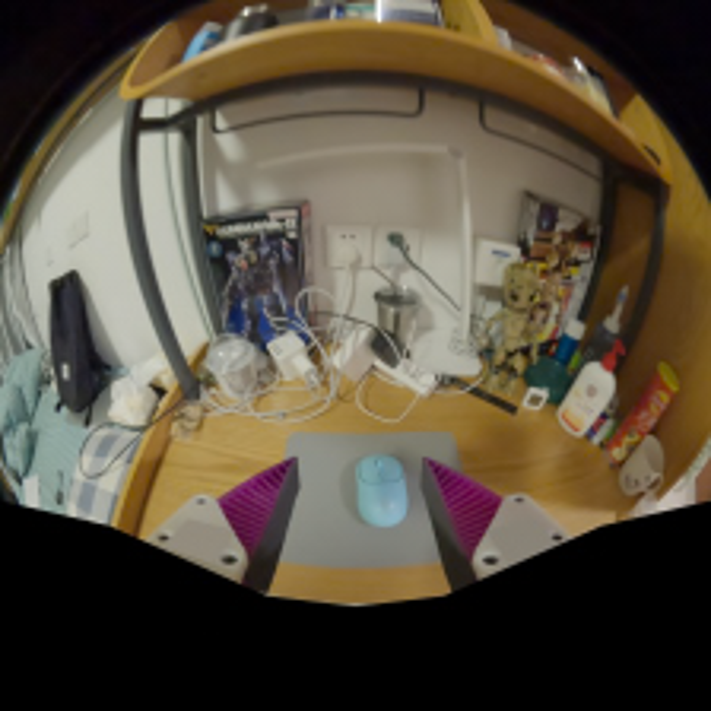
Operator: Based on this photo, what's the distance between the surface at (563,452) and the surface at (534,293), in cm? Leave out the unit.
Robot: 29.4
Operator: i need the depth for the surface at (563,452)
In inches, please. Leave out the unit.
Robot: 14.4
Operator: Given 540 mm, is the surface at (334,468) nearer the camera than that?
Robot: yes
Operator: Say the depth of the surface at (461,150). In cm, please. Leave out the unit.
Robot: 37.1
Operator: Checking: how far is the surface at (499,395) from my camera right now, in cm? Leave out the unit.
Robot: 48.3
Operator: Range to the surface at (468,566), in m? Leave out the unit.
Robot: 0.063
